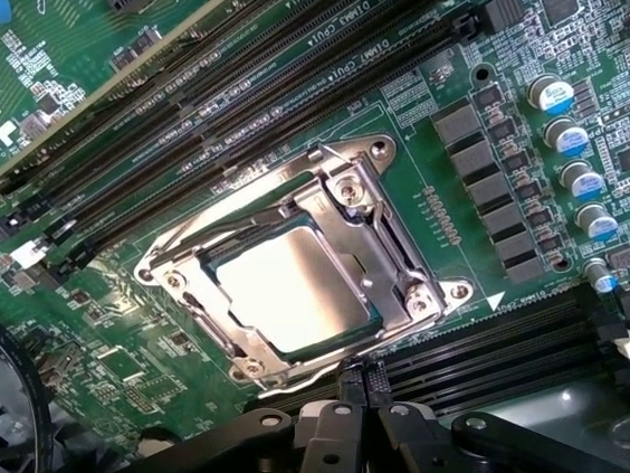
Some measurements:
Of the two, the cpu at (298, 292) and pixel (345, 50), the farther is the cpu at (298, 292).
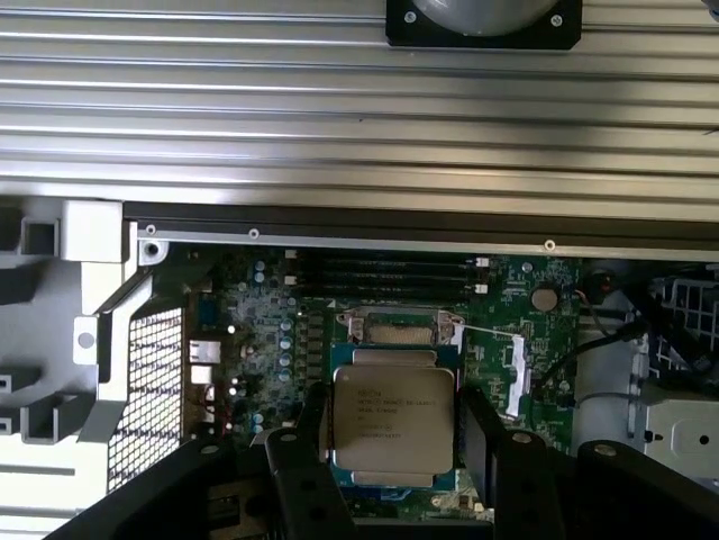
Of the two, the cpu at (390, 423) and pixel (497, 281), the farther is pixel (497, 281).
